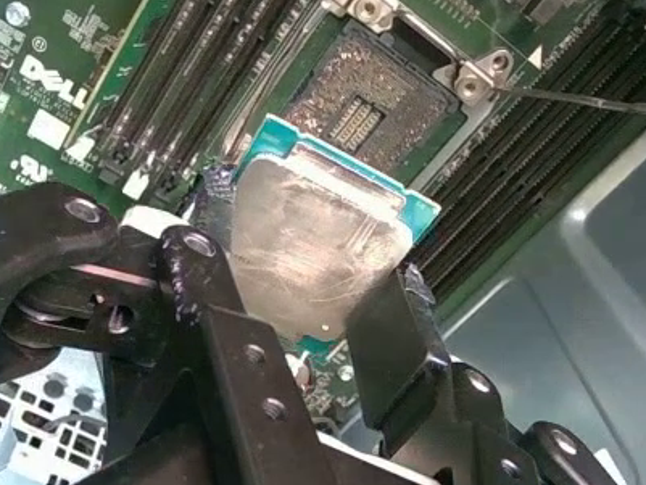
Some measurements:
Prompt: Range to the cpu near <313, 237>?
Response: ~0.145 meters

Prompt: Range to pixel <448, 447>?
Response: ~0.101 meters

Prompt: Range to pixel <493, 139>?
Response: ~0.249 meters

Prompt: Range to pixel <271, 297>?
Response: ~0.153 meters

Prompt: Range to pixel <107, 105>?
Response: ~0.218 meters

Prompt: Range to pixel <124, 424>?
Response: ~0.097 meters

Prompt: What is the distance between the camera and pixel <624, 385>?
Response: ~0.203 meters

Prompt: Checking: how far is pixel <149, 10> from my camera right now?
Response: ~0.193 meters

